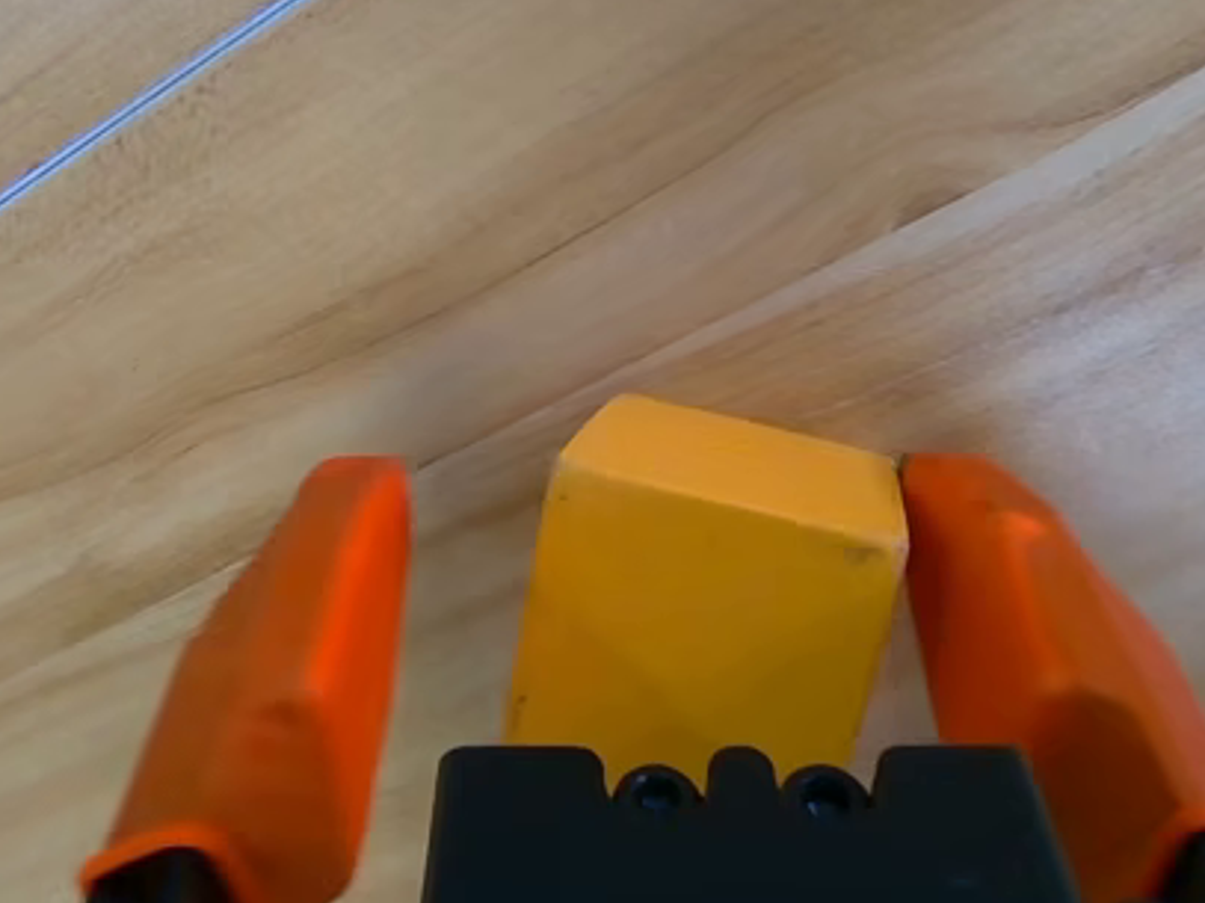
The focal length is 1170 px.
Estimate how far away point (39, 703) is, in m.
0.195
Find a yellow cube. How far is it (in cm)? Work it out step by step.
Position in the image: (715, 584)
Edge pixels: (535, 569), (881, 648)
Size in pixels = √((881 - 535)² + (648 - 569)²) = 355 px
Actual size ≈ 3.8 cm
Depth = focal length × actual size / size in pixels = 1170 × 3.8 / 355 = 12.5 cm
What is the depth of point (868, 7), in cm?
14.4
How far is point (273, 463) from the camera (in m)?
0.176
